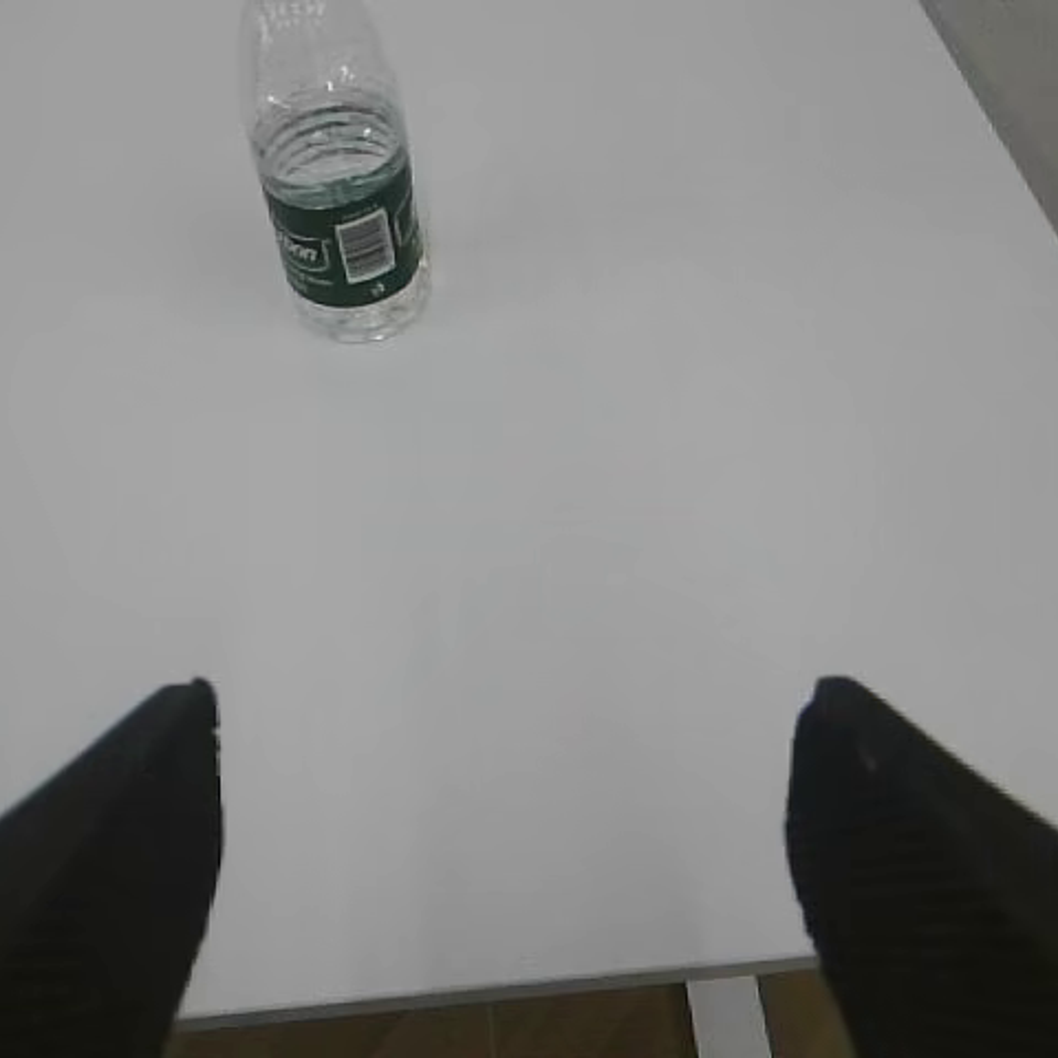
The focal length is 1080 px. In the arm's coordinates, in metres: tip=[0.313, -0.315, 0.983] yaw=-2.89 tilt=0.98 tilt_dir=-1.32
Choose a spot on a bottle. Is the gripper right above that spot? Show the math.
Bottle: at (336, 190)
Spot straight below the gripper: (492, 989)
Error right in the image ≈ -0.055 m
Error up in the image ≈ 0.264 m
Image right, in the arm's axes = (cos(yaw), sin(yaw)) = (cos(-2.89), sin(-2.89)) = (-0.969, -0.249)
Image up, in the arm's axes = (-sin(yaw), cos(yaw)) = (0.249, -0.969)
Move = error right × image right + error up × image up = -0.055 × (-0.969, -0.249) + 0.264 × (0.249, -0.969) = (0.119, -0.242) m
Target = tip + move = (0.313, -0.315) + (0.119, -0.242) = (0.432, -0.557) m
Distance to move = √(0.119² + (-0.242)²) = 0.270 m
Lined up (within 0.02 m)? 0.270 ≥ 0.02, so no
